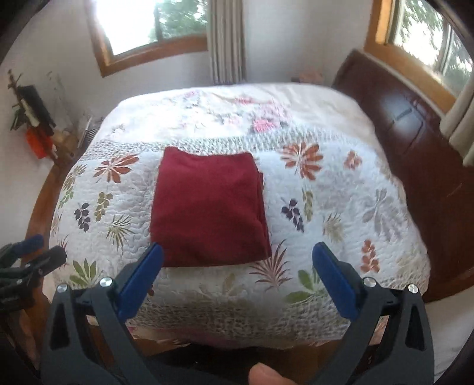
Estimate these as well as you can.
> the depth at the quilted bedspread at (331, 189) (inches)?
Around 20.6 inches.
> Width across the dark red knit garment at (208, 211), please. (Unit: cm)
23.2 centimetres wide.
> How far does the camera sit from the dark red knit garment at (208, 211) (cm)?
33.7 centimetres, roughly.
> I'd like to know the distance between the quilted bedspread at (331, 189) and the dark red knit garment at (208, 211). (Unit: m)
I get 0.402 metres.
